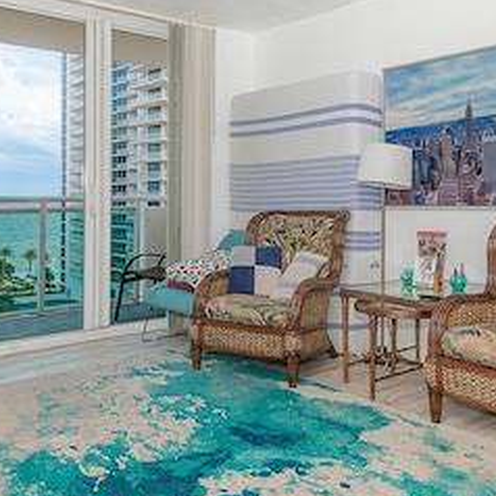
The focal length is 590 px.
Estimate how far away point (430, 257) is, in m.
3.824
